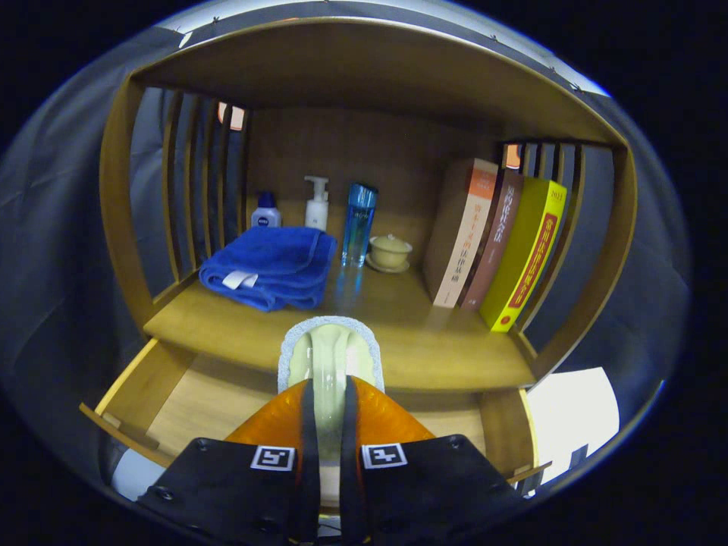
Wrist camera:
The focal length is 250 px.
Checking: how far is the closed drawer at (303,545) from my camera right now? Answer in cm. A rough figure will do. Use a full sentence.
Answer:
I can't answer that: there isn't a closed drawer in the photo.
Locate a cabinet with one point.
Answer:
(364,189)
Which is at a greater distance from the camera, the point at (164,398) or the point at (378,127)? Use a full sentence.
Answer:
From the camera's viewpoint, the farther of the point at (164,398) and the point at (378,127) is the point at (378,127).
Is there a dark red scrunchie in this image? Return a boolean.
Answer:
false
